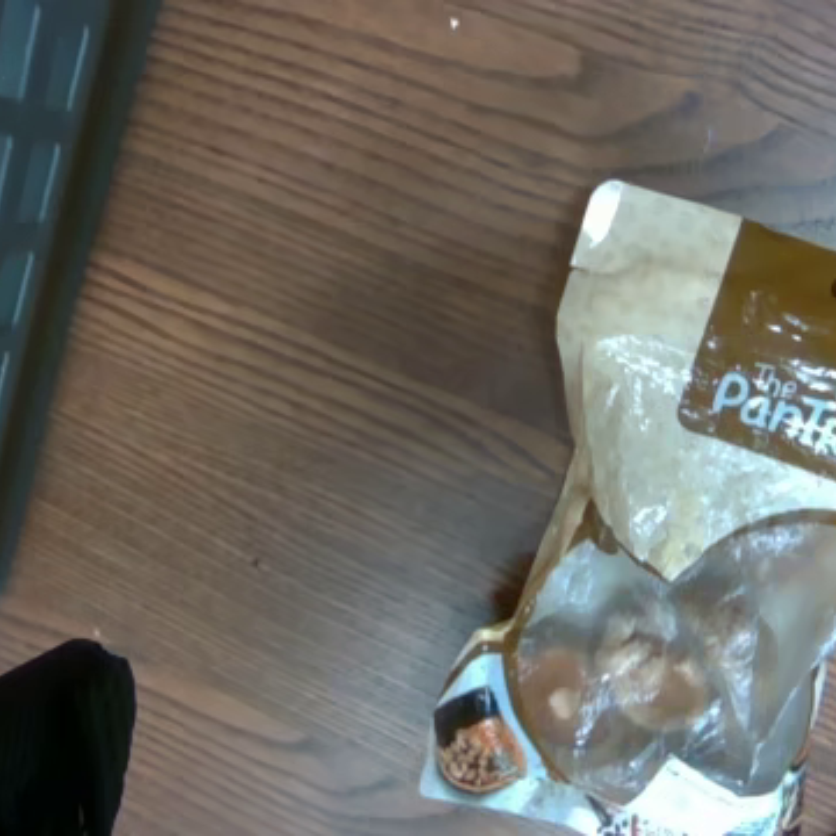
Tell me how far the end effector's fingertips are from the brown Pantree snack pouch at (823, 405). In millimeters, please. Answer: I estimate 156 mm.
